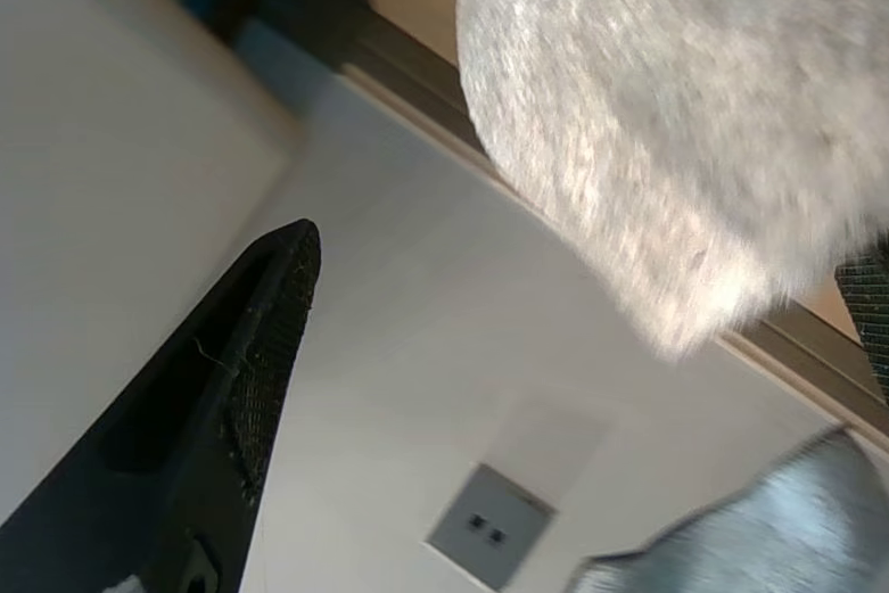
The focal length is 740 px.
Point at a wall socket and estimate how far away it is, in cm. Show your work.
Position in the image: (485, 535)
Edge pixels: (463, 568), (518, 486)
Span in the image = √((518 - 463)² + (568 - 486)²) = 99 px
Physical span ≈ 9.3 cm
Depth = focal length × physical span / span in the image = 740 × 9.3 / 99 = 69.5 cm
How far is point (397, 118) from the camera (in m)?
0.73
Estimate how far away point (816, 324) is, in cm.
69.7
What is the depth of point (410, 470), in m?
0.70
